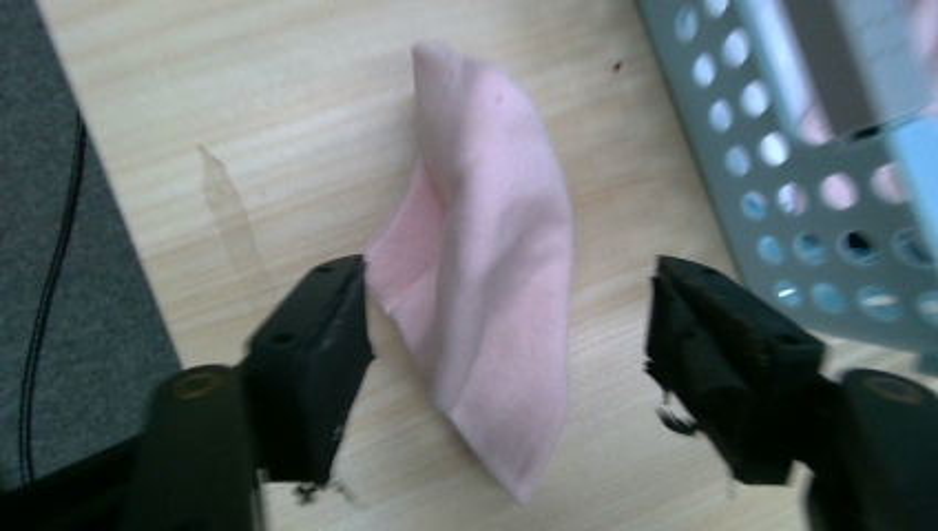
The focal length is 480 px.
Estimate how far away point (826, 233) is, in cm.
12.7
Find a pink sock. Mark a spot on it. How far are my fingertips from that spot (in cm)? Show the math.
Where the fingertips would meet: pixel (509, 297), depth: about 11.4 cm
Pink sock: pixel (470, 253), depth: about 14.9 cm
Ahead = object depth - fingertip depth = 14.9 - 11.4 = 3.5 cm
Right of the fingertips: about -0.9 cm
Down from the fingertips: about -1.1 cm
Distance = sqrt(ahead^2 + right^2 + down^2) = sqrt(3.5^2 + (-0.9)^2 + (-1.1)^2) = 3.8 cm
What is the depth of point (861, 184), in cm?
11.1
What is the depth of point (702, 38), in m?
0.144
